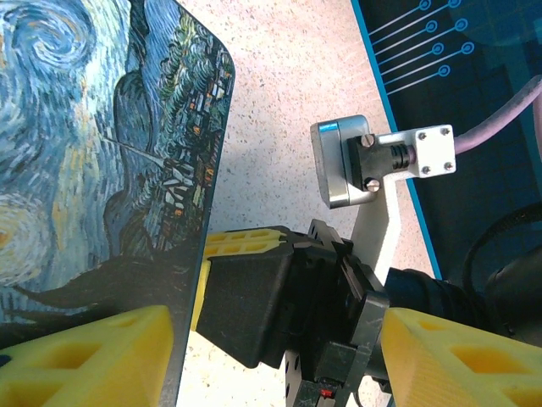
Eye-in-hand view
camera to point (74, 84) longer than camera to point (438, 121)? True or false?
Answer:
False
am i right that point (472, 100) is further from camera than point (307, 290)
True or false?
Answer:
True
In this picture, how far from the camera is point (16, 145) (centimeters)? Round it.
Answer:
7 centimeters
